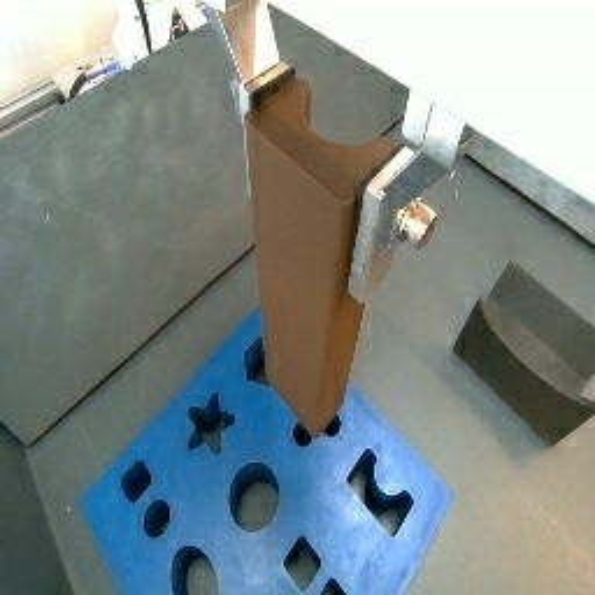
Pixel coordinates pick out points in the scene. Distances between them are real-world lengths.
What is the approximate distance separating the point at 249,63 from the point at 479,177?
0.511 meters

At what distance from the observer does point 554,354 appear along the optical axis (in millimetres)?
402

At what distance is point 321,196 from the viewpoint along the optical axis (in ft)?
0.382

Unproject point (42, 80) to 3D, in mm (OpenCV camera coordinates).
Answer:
(-481, -321, 701)

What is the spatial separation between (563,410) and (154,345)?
0.424 meters

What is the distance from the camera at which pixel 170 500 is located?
0.304 metres

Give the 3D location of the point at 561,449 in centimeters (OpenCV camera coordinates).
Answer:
(27.1, 11.3, 36.1)

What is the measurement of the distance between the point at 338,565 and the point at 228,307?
0.251 m

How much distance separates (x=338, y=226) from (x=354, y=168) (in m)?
0.015

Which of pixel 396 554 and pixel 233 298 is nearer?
pixel 396 554

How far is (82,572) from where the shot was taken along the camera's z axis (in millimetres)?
326

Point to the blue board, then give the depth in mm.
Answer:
[168,447], 324 mm

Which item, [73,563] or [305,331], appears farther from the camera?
[73,563]

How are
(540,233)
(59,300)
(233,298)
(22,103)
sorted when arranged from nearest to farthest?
(59,300), (233,298), (540,233), (22,103)

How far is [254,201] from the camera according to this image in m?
0.150

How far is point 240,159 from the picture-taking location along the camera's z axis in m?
0.471

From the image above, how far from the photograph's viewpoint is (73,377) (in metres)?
0.388

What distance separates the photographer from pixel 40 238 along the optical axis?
0.365 meters
